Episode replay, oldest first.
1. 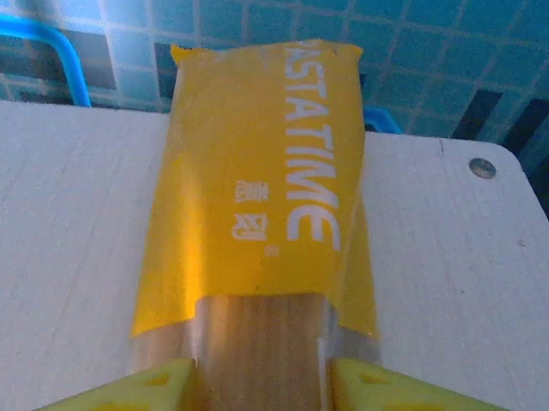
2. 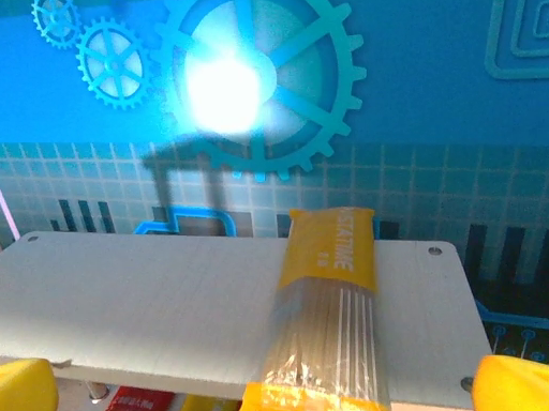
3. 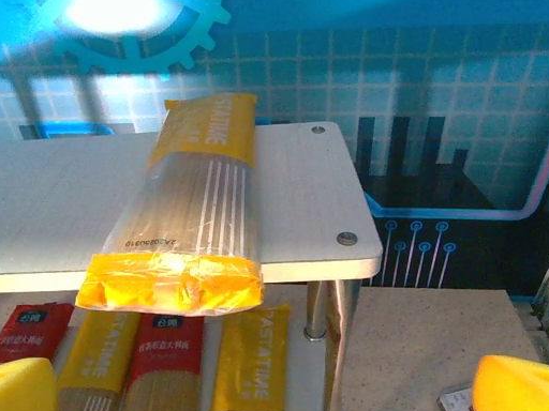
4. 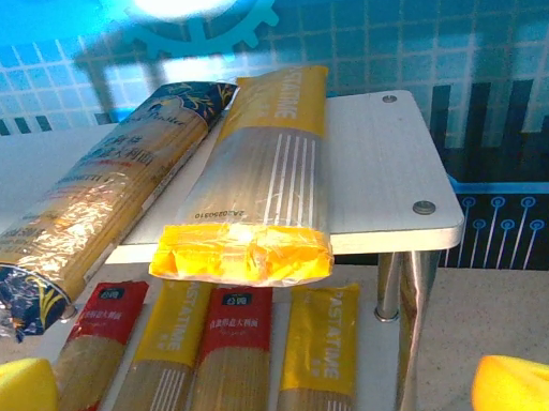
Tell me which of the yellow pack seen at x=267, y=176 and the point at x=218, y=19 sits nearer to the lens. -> the yellow pack seen at x=267, y=176
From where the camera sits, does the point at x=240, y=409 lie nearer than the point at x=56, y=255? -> no
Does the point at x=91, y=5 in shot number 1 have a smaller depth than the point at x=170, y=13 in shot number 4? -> yes
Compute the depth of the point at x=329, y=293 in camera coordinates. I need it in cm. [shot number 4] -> around 53.6 centimeters
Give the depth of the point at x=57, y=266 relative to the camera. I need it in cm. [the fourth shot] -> around 22.2 centimeters
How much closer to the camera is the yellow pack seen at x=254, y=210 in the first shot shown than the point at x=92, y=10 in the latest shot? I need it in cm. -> 41.7 centimeters
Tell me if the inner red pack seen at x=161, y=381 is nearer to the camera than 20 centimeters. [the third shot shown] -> no
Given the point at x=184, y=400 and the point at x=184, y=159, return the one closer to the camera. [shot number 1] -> the point at x=184, y=400
